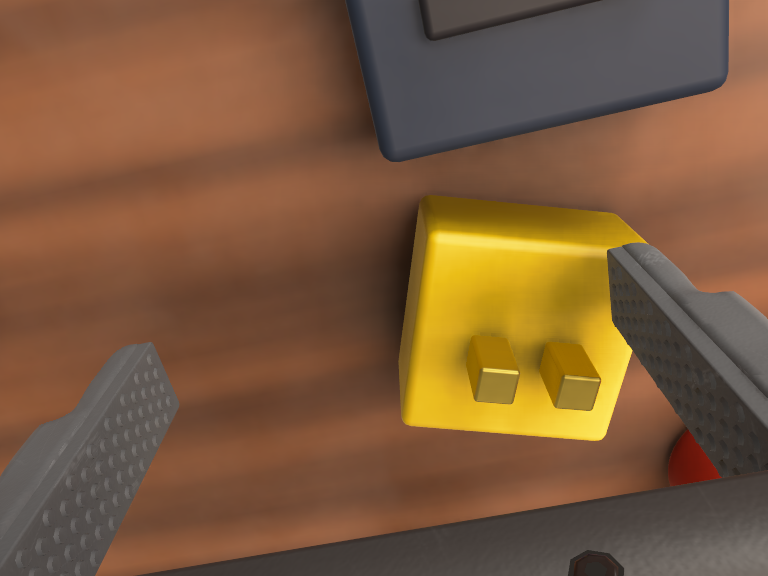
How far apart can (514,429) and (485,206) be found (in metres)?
0.064

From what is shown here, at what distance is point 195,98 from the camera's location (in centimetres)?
17.1

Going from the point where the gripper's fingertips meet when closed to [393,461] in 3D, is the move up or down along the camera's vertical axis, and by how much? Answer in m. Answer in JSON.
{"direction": "down", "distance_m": 0.053}

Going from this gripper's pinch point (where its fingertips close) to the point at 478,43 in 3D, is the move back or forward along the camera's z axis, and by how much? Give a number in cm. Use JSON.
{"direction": "back", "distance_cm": 2.0}

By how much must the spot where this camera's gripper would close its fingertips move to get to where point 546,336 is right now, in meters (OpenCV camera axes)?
(0.044, 0.002, 0.011)

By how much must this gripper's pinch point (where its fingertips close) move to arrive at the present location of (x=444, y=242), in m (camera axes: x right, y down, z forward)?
(0.016, -0.022, 0.000)

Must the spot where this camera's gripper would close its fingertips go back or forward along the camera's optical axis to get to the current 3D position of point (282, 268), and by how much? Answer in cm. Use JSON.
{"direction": "forward", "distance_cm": 4.0}

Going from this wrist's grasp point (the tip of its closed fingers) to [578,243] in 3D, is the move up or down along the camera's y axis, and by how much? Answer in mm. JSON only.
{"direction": "up", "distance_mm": 22}

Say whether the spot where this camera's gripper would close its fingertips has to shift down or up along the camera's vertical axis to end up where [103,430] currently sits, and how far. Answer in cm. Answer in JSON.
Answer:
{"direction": "down", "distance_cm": 1.8}

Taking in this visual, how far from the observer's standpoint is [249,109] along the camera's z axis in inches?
6.78

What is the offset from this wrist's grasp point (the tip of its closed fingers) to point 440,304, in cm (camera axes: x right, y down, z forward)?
(1.5, -0.6, 0.7)

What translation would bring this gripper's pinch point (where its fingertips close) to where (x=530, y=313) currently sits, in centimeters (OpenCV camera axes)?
(3.9, -0.4, 0.8)

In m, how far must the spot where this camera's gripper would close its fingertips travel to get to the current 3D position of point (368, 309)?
0.047

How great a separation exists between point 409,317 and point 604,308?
0.175 feet

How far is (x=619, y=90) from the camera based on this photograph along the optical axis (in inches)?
5.39

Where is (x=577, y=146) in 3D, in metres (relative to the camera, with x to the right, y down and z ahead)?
(0.055, -0.041, 0.177)

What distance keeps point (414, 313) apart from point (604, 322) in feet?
0.163

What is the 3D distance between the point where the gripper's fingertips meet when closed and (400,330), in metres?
0.051

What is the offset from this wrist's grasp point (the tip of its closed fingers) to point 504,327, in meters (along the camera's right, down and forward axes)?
(0.032, 0.000, 0.010)

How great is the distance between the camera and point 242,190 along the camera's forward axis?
0.182 metres
